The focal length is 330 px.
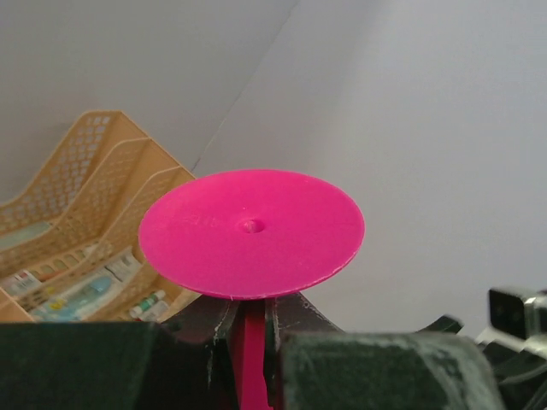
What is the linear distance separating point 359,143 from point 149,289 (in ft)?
1.748

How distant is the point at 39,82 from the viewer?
0.529 meters

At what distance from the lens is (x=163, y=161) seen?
0.608 m

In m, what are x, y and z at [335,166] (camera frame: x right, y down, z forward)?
(0.127, -0.092, 0.734)

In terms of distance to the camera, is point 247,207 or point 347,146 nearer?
point 247,207

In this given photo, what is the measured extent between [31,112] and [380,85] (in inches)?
25.29

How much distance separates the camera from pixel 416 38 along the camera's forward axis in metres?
0.632

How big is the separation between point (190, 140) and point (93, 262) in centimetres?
39.7

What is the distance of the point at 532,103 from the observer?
55.4 centimetres

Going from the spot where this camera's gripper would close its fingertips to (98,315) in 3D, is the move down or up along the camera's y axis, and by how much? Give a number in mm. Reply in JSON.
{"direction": "down", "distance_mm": 154}

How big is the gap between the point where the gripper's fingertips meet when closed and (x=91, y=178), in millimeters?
502

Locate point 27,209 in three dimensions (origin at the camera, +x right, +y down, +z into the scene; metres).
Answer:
(-0.447, 0.003, 0.586)

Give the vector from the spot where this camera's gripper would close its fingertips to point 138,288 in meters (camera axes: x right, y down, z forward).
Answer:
(-0.256, 0.127, 0.476)

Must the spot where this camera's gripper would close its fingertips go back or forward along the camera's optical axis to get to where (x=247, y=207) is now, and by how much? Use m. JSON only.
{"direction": "back", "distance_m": 0.030}

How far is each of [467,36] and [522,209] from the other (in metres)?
0.324

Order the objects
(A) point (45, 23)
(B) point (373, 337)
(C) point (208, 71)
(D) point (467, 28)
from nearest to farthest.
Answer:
(B) point (373, 337)
(A) point (45, 23)
(D) point (467, 28)
(C) point (208, 71)

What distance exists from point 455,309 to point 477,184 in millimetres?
242

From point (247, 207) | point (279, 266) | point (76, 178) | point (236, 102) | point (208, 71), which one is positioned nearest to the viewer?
point (279, 266)

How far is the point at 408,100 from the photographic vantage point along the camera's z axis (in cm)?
64.9

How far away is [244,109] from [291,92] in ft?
0.446

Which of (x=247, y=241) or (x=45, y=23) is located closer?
(x=247, y=241)

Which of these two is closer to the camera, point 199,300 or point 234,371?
point 234,371

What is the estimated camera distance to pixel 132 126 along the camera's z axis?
0.610 meters

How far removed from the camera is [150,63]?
628 millimetres

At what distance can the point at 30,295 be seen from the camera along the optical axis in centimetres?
49.4

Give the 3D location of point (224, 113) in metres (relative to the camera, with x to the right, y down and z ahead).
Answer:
(-0.140, -0.247, 0.866)

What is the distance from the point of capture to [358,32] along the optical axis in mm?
684
